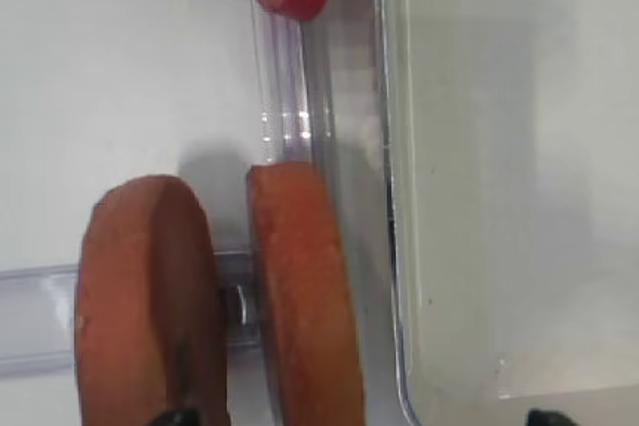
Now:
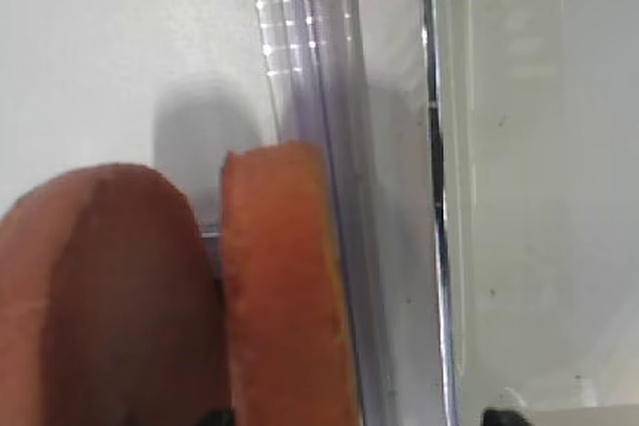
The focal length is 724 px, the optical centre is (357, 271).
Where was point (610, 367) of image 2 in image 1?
[521, 364]
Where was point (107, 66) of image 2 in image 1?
[146, 126]
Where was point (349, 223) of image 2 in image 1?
hidden
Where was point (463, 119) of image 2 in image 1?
[406, 169]
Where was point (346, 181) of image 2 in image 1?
hidden
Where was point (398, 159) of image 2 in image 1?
[359, 198]
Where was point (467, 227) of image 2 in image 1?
[410, 250]
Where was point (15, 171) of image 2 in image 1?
[66, 204]
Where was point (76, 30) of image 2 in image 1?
[126, 100]
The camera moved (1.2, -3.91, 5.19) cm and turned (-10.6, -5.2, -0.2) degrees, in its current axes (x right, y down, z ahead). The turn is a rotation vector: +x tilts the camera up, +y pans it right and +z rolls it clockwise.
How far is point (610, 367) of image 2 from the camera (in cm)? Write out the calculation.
Same point in image 1: (521, 364)
Lens distortion: small
Without the rotation = (521, 364) rotated by (10.6, 5.2, 0.2) degrees = (590, 231)
Shift in y = 231 − 367 = -136 px
Pixels from centre = 231 − 271 = -40 px
Depth = (focal length × move down − pixels from centre × move ahead) / shift = (724 × (-3.91) − (-40) × 5.19) / (-136) = (-2830.84 − (-207.6)) / (-136) = -2623.24 / (-136) = 19.3 cm
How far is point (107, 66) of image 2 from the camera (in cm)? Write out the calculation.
Same point in image 1: (146, 126)
Lens distortion: small
Without the rotation = (146, 126) rotated by (10.6, 5.2, 0.2) degrees = (207, -16)
Shift in x = 207 − 107 = 100 px
Pixels from centre = 207 − 357 = -150 px
Depth = (focal length × move right − pixels from centre × move ahead) / shift = (724 × 1.2 − (-150) × 5.19) / 100 = (868.8 − (-778.5)) / 100 = 1647.3 / 100 = 16.5 cm
